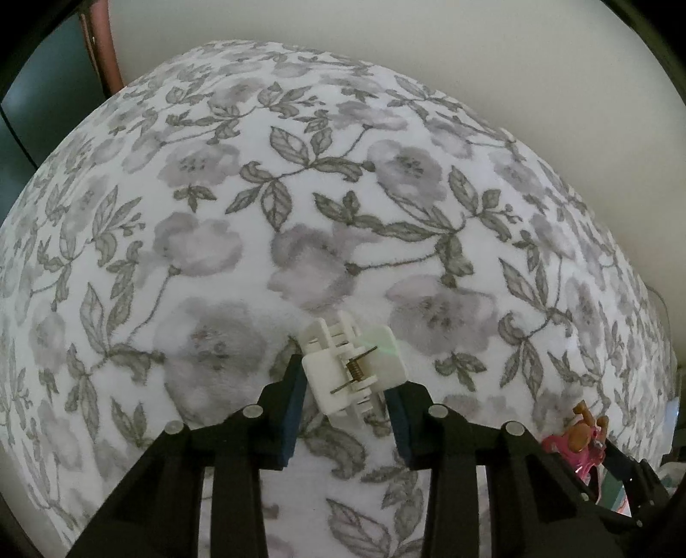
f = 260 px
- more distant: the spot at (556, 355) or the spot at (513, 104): the spot at (513, 104)
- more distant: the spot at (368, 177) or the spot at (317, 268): the spot at (368, 177)
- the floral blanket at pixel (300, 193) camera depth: 16.8 centimeters
